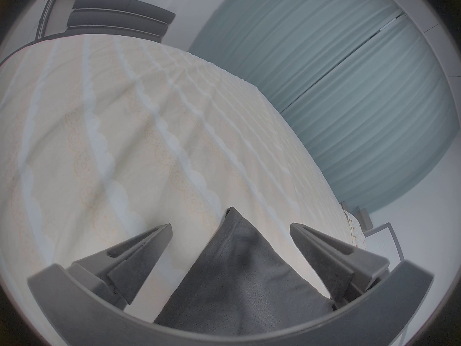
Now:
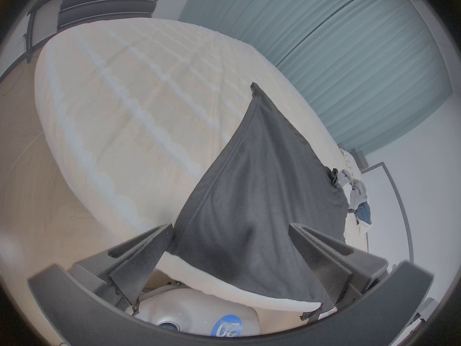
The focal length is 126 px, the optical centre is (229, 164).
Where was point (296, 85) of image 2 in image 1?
[301, 136]
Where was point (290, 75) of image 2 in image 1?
[295, 125]
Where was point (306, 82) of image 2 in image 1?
[313, 133]
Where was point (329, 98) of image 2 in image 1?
[336, 152]
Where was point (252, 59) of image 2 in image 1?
[250, 105]
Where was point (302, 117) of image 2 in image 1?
[311, 204]
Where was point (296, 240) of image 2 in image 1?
on the gripper
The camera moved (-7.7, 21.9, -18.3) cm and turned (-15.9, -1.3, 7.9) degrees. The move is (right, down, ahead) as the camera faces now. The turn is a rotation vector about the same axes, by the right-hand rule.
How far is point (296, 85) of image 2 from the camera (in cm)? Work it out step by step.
In image 1: (301, 136)
Lens distortion: too large to triangulate
Depth by eye: about 122.2 cm
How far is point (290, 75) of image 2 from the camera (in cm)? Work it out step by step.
In image 1: (295, 125)
Lens distortion: too large to triangulate
Depth by eye: about 118.5 cm
